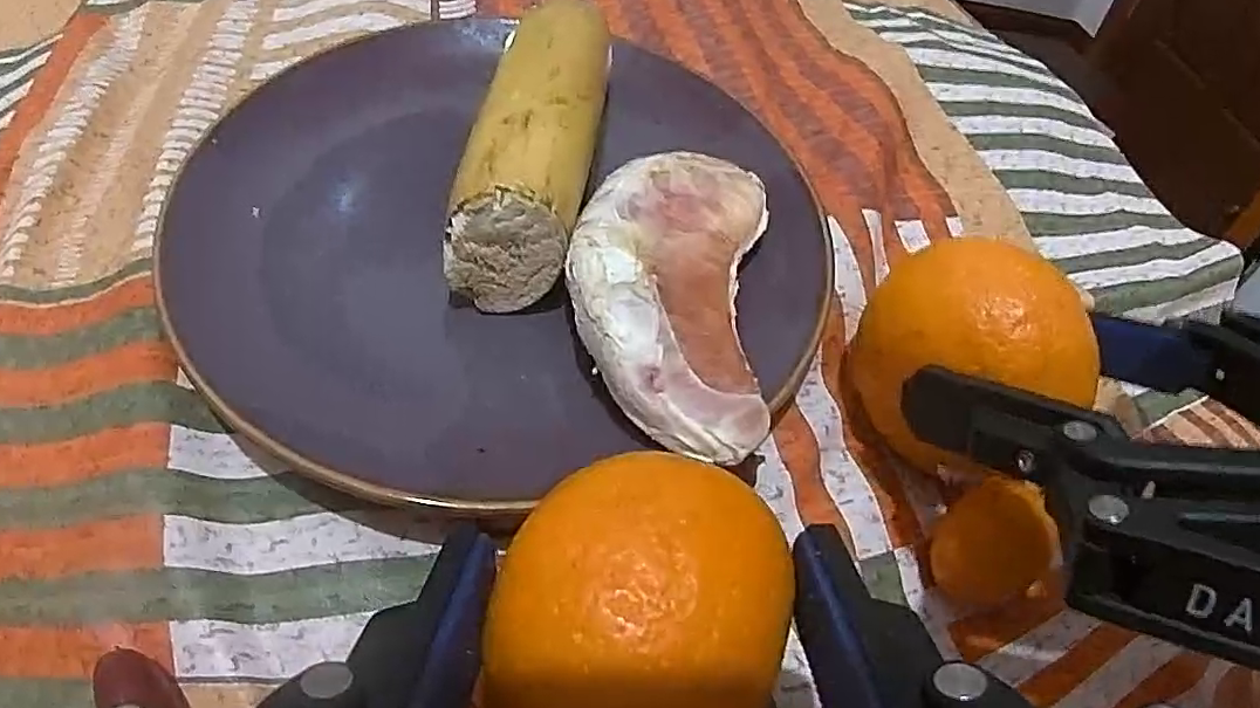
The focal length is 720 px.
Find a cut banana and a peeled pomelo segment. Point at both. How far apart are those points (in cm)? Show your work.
Cut banana: pixel (534, 155), depth ≈ 17.4 cm
Peeled pomelo segment: pixel (679, 297), depth ≈ 17.0 cm
Difference across the image ≈ 5.1 cm
Depth difference = 17.4 - 17.0 = 0.4 cm
Straight-line distance = sqrt(difference across the image^2 + depth difference^2) = sqrt(5.1^2 + 0.4^2) = 5.1 cm
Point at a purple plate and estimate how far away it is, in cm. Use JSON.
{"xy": [271, 307], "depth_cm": 16.8}
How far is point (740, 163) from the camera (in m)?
0.226
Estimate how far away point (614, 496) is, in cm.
10.9
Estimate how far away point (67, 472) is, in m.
0.133
